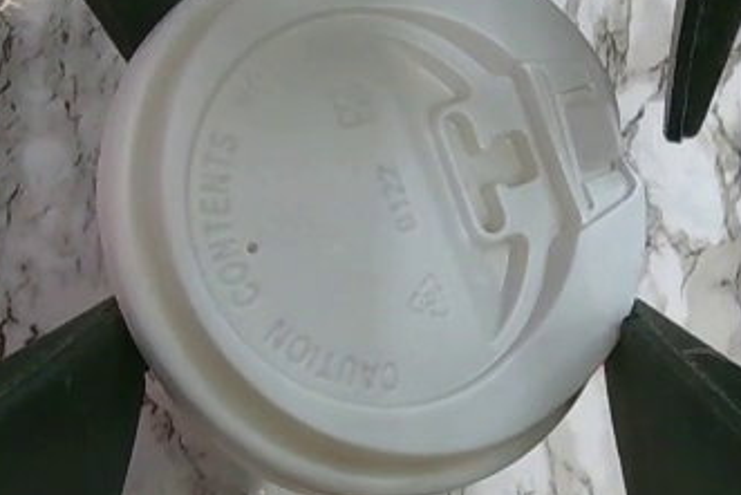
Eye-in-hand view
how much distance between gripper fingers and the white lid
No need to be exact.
0.03 m.
